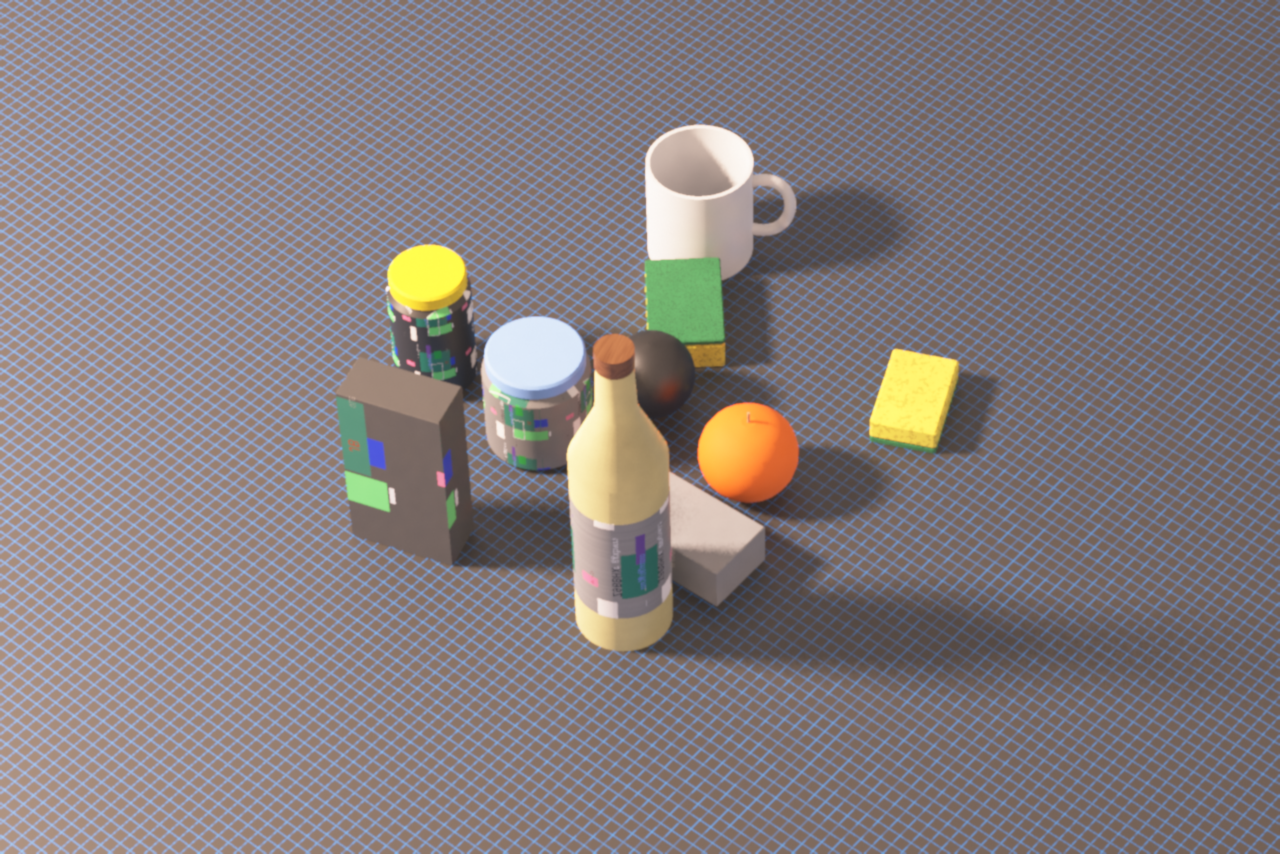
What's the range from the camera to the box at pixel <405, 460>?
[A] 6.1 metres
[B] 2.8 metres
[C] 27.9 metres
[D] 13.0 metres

B

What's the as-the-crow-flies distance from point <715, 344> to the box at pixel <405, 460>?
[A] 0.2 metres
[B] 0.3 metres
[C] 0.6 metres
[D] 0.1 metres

B

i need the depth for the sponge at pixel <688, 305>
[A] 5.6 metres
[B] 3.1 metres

B

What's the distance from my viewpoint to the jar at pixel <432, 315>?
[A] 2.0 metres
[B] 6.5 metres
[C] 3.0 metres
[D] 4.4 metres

C

